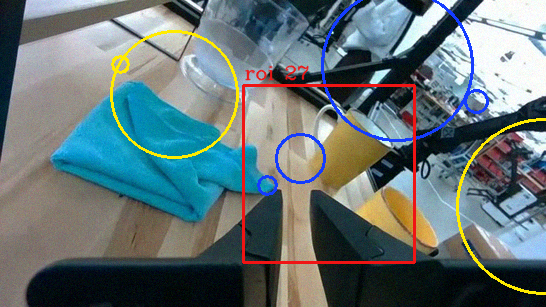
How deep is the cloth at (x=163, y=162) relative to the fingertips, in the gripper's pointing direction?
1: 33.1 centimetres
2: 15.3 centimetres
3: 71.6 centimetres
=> 2
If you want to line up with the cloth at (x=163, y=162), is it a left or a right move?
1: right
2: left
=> 2
